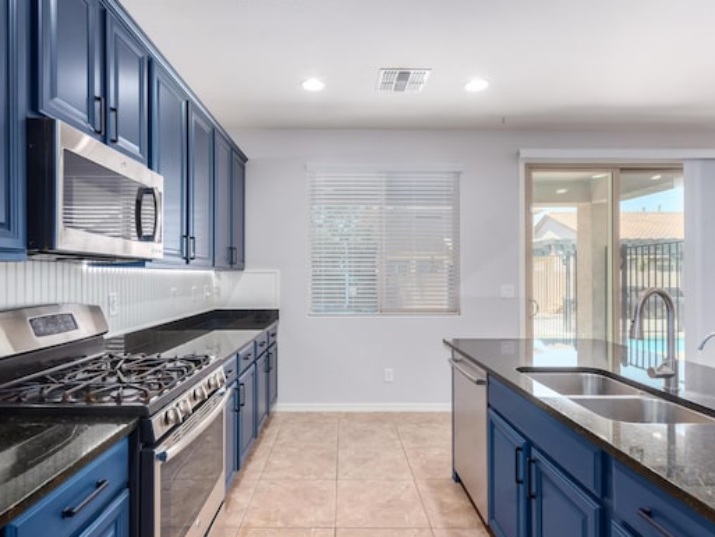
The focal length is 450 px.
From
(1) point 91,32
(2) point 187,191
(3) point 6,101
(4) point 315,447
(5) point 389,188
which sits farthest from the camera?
(5) point 389,188

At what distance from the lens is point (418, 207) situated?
4287mm

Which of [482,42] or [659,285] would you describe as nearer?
[482,42]

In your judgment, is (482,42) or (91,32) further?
(482,42)

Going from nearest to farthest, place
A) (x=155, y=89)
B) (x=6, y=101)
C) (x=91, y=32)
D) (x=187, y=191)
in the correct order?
(x=6, y=101) < (x=91, y=32) < (x=155, y=89) < (x=187, y=191)

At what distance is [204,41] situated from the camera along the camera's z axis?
2607 mm

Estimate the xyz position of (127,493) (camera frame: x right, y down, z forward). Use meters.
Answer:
(-0.68, 0.67, 1.29)

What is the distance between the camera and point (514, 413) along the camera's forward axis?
1852 millimetres

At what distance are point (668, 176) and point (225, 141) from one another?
4.13m

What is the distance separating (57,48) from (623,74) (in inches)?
132

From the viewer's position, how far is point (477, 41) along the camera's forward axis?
2.66 m

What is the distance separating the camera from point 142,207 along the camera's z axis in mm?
1841

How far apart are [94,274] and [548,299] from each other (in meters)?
3.86

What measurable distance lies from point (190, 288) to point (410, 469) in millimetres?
2151

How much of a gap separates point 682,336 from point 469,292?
2066 millimetres

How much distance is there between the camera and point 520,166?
170 inches

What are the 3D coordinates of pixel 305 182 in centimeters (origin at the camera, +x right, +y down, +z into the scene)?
(-49, -82, 422)

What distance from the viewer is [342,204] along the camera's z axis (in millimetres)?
4250

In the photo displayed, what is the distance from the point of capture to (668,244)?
4.41 metres

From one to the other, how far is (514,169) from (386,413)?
8.52ft

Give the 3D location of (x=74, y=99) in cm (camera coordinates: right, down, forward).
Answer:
(-96, -57, 148)

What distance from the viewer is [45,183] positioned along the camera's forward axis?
50.0 inches

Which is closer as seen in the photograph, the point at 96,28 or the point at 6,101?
the point at 6,101
